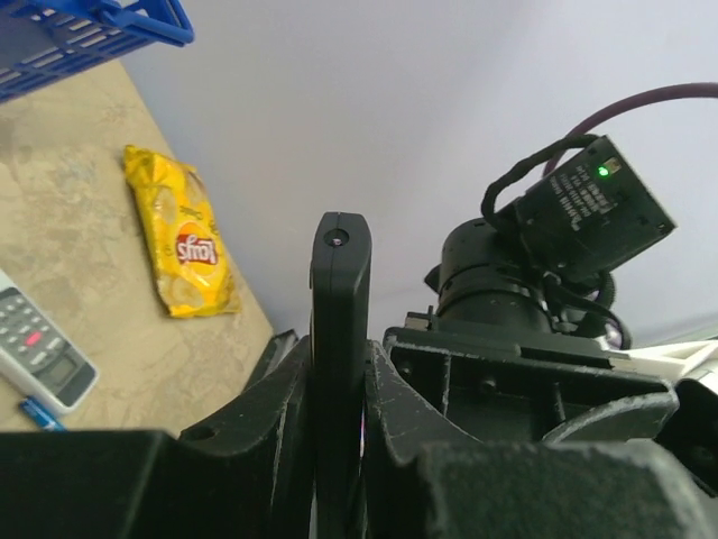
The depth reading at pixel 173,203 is 0.58 metres.
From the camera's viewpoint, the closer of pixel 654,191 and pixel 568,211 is pixel 568,211.
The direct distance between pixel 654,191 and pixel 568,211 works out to 0.63 metres.
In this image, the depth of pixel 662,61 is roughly 0.63 metres.
